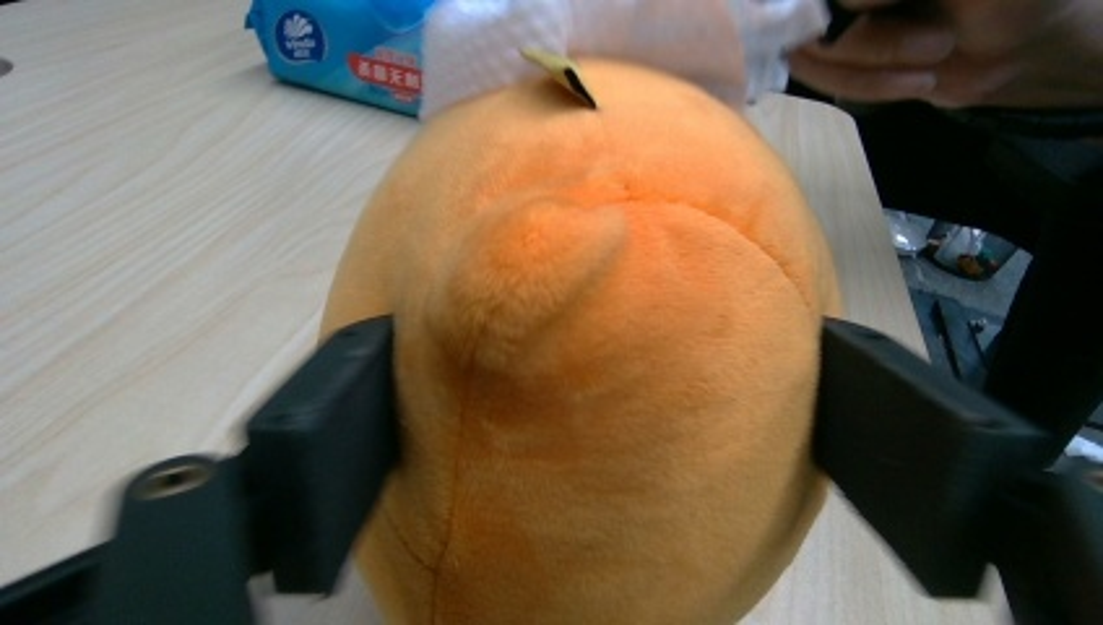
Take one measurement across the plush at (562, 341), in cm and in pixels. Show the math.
Actual size ≈ 6.3 cm
Edge pixels: (396, 341), (818, 341)
Size in pixels = 818 − 396 = 422 px
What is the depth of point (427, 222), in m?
0.09
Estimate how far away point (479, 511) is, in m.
0.07
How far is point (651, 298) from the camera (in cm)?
7.2
